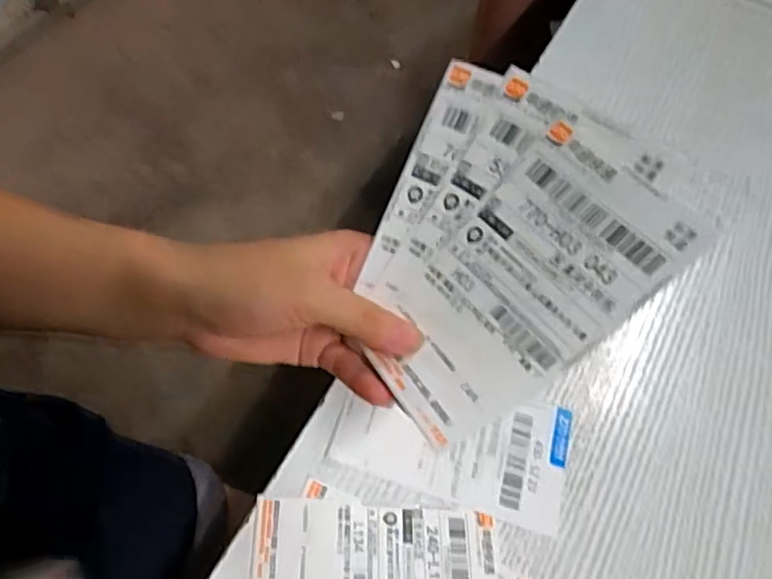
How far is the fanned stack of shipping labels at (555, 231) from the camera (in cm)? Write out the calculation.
Endpoints: (407, 414), (687, 169)
Physical size ≈ 15.2 cm
Size in the image = sqrt((687 - 407)^2 + (414 - 169)^2) = 372 px
Focal length ≈ 610 px
Distance = focal length * physical size / size in the image = 610 * 15.2 / 372 = 24.9 cm
